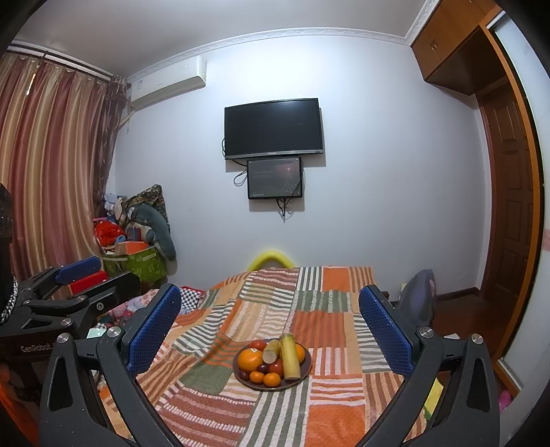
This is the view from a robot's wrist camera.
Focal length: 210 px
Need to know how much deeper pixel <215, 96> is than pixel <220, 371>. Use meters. 1.10 m
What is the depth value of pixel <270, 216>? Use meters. 1.60 m
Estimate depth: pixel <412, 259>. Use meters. 1.45 m
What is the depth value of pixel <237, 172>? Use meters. 1.60 m
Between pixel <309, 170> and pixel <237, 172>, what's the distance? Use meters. 0.55 m
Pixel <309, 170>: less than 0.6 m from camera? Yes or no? no
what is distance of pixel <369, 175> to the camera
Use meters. 1.43 m
